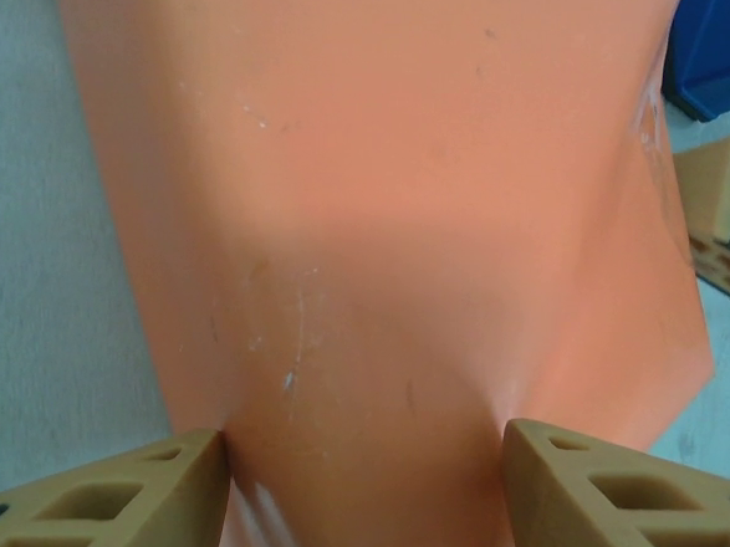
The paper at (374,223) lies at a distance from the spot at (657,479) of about 0.057 m.
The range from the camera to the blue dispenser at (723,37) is 0.296 m.
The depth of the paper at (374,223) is 0.083 m.
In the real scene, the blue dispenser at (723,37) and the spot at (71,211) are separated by 0.365 m, point to point.
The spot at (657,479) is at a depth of 0.070 m.
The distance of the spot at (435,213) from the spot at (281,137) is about 0.031 m.
